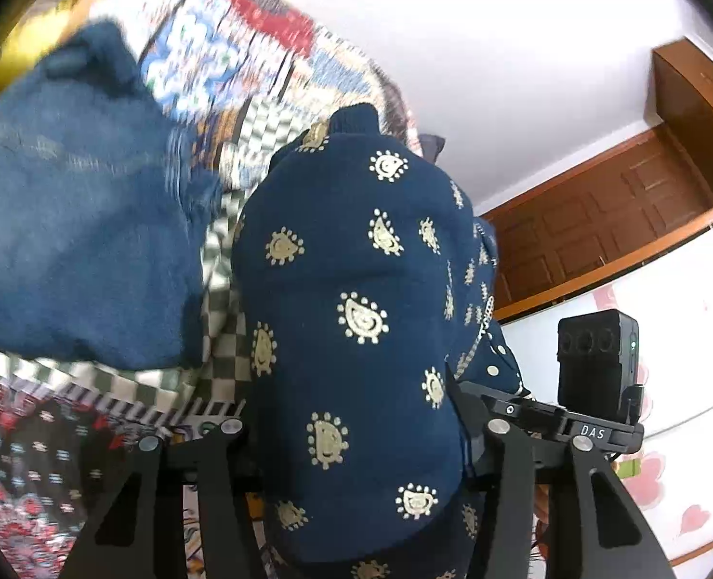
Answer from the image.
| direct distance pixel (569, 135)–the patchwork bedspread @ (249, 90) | 2053 millimetres |
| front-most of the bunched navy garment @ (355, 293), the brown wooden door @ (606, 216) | the bunched navy garment |
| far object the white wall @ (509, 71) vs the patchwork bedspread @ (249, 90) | the white wall |
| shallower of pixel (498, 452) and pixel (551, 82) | pixel (498, 452) |
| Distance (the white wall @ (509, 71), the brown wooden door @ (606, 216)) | 1111 millimetres |
